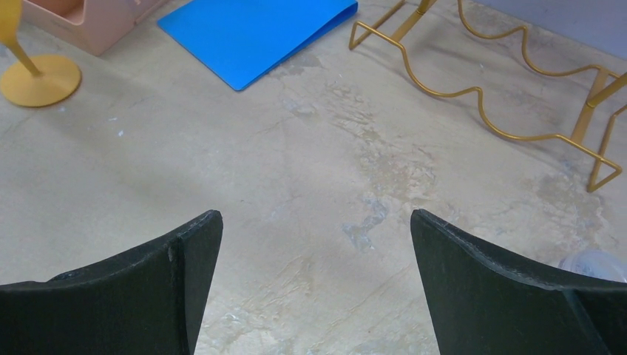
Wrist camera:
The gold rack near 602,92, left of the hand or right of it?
Right.

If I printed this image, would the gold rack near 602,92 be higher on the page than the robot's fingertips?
Yes.

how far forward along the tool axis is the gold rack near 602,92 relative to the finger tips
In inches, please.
9.0 in.

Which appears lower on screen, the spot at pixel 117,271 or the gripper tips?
The spot at pixel 117,271.

